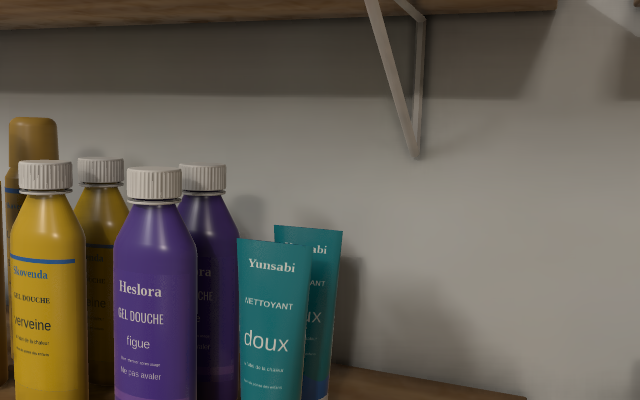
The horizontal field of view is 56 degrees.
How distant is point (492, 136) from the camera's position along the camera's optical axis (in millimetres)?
467

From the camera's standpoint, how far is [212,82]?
548 mm

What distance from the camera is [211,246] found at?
425 millimetres

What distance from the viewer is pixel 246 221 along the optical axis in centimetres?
55.1

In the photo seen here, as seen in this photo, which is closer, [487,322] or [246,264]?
[246,264]

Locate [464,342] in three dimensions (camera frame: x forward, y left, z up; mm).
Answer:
(492, -119, -117)

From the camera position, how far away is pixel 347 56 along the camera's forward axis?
0.501 m

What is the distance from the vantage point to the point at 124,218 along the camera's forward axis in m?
0.460

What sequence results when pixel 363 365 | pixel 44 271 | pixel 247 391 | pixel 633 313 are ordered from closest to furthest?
pixel 247 391 → pixel 44 271 → pixel 633 313 → pixel 363 365

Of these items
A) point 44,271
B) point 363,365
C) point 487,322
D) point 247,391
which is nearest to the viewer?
point 247,391

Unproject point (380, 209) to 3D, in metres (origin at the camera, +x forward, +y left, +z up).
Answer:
(0.505, -0.051, -0.008)

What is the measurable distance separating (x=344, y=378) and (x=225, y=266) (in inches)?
6.06

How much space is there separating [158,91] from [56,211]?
0.654ft

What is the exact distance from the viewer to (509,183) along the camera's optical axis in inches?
18.34

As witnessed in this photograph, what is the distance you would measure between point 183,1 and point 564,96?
294mm

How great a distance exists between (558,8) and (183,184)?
0.995 ft

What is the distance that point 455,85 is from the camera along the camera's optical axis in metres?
0.472

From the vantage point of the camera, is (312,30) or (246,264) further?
(312,30)

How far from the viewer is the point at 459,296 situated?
0.489 m

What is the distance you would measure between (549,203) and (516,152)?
0.152 ft

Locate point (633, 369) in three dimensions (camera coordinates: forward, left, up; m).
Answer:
(0.449, -0.236, -0.127)

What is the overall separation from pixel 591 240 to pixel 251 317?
0.265m

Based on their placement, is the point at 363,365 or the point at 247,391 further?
the point at 363,365
